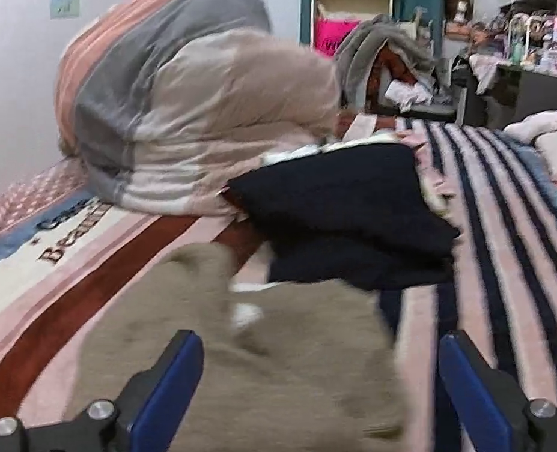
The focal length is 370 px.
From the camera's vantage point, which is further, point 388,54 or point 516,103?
point 388,54

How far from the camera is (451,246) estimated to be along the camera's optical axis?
0.498m

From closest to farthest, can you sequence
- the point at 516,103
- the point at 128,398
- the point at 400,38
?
the point at 128,398, the point at 516,103, the point at 400,38

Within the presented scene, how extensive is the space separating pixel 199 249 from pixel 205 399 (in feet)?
0.496

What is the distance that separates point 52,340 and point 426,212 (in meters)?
0.536

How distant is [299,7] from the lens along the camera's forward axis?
2.697 metres

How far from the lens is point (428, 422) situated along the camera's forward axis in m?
0.269

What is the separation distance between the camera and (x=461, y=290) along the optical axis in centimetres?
43.4

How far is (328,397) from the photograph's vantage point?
198 millimetres

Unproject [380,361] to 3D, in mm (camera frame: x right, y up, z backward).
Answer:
(72, -98, -247)

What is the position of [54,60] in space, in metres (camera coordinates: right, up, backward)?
(-1.484, 1.070, -1.904)

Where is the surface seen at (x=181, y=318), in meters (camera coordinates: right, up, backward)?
(-0.066, -0.061, -0.236)

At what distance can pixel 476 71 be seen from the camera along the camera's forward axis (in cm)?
171.8

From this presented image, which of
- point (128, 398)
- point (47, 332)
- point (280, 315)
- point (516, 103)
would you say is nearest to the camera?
point (128, 398)

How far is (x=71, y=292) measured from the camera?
1.459 ft

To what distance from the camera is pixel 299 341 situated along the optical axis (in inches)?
10.83

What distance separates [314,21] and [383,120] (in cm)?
178.0

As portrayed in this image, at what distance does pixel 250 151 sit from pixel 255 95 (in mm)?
106

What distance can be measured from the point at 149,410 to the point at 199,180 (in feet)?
1.935

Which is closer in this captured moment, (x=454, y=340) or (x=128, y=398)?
(x=128, y=398)

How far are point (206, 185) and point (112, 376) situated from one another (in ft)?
1.509

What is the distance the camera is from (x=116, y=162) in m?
0.682
